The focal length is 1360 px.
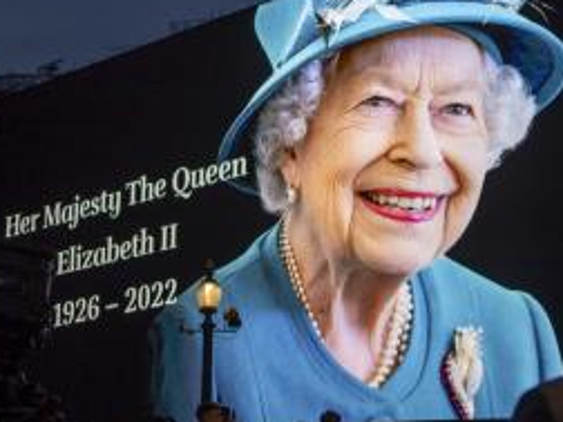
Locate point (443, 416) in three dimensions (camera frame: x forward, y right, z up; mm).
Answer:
(28864, 3429, -4345)

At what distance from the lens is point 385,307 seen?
29999mm

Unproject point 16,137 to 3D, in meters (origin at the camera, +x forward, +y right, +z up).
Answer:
(41.19, -8.03, 2.24)

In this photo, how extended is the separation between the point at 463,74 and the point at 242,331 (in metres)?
7.84

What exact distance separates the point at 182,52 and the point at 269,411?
11325 millimetres

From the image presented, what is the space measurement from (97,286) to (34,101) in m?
7.04

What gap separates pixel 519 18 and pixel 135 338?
1318 cm

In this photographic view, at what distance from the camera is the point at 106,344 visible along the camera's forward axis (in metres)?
36.4

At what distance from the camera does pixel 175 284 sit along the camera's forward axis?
35.1 meters

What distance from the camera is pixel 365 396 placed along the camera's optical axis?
29614 millimetres

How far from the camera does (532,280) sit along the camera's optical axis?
29253mm

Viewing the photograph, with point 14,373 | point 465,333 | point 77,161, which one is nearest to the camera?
point 14,373

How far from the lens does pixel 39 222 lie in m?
39.6

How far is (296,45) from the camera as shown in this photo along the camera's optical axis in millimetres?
32848

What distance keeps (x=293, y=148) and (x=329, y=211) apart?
87.5 inches

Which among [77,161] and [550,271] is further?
[77,161]

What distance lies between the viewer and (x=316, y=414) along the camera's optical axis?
30.3 metres

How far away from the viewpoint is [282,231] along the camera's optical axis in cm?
3232

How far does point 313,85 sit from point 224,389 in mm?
7365

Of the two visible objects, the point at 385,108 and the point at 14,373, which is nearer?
the point at 14,373

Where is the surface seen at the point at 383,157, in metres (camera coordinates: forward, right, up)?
(29.87, 2.24, 1.18)

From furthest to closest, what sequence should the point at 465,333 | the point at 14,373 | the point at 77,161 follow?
the point at 77,161
the point at 465,333
the point at 14,373

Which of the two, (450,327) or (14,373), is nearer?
(14,373)
